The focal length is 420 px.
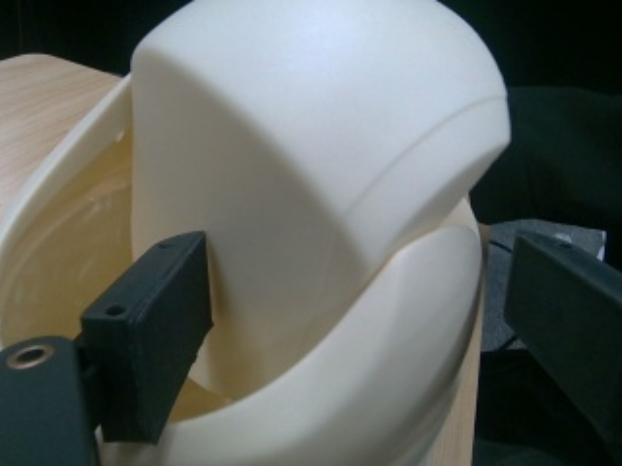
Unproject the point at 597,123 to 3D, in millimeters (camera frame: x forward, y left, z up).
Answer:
(287, -198, 76)

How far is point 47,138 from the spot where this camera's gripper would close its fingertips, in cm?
40.6

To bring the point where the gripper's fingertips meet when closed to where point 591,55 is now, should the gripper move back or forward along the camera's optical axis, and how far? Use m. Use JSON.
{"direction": "forward", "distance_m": 0.472}

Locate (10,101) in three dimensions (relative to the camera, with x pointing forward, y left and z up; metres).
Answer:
(0.445, 0.317, 0.139)

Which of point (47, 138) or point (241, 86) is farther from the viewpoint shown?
point (47, 138)

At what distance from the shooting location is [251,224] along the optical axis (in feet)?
0.355

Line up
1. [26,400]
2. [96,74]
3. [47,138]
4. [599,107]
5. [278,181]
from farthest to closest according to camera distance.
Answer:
[96,74] > [47,138] > [599,107] > [278,181] > [26,400]

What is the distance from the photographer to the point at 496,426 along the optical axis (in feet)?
1.030

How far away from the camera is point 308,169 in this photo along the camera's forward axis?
93 millimetres

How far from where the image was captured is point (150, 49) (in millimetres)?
110

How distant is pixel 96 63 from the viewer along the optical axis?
1353 millimetres

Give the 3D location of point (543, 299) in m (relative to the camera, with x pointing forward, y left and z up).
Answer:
(0.087, -0.048, -0.014)

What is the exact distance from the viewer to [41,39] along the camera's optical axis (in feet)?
4.121

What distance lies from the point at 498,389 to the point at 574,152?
18.6cm

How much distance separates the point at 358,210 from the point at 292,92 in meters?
0.031

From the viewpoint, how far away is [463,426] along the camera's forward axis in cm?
25.1

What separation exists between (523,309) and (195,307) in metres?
0.072

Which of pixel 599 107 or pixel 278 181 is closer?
pixel 278 181

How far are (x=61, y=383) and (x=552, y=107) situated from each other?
1.120 feet

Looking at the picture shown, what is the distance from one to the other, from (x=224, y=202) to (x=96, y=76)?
20.62 inches

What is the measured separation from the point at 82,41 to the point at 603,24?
136.7cm

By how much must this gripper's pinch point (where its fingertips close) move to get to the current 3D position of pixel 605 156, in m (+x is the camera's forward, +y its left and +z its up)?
(0.174, -0.193, 0.061)

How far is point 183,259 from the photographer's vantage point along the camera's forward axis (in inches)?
3.35

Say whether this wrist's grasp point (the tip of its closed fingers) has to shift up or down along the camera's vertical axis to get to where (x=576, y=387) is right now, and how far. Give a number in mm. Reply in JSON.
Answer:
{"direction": "down", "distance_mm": 21}

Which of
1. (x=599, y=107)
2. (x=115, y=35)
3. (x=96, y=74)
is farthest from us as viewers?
(x=115, y=35)

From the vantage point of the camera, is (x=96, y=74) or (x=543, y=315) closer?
(x=543, y=315)

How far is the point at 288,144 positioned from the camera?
0.094m
